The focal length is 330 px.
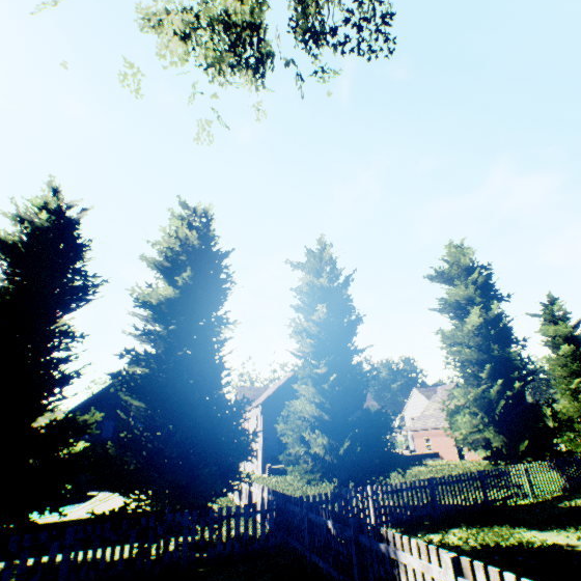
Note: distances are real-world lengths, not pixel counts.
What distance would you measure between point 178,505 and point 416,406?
62522 millimetres

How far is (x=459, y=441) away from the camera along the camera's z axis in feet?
54.1

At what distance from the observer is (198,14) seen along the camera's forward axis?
8976mm

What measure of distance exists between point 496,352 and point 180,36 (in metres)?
18.0

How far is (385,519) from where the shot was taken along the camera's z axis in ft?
32.8

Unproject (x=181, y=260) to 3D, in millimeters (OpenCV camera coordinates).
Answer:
(-4139, -1083, 12939)

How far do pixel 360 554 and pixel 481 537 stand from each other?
18.7 ft

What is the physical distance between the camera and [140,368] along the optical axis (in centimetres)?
1171

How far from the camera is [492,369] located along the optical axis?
16.6 meters

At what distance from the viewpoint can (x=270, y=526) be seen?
8.86m

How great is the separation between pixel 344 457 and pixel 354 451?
1.16m

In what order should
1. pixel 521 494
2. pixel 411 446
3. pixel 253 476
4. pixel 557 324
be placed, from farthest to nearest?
1. pixel 411 446
2. pixel 253 476
3. pixel 557 324
4. pixel 521 494

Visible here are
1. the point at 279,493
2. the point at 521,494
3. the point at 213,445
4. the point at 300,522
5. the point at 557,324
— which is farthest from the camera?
the point at 557,324

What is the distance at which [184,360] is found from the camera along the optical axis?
10.9 meters

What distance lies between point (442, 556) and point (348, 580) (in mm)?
2896

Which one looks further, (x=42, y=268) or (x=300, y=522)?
(x=42, y=268)

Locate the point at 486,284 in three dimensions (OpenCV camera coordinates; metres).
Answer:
(11.60, -0.29, 19.09)

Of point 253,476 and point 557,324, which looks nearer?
point 557,324

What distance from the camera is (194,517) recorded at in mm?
8395

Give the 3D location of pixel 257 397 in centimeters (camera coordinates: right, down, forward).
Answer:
(-467, 1579, 4813)

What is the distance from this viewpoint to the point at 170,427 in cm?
1076

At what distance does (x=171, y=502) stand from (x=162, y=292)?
20.4 ft
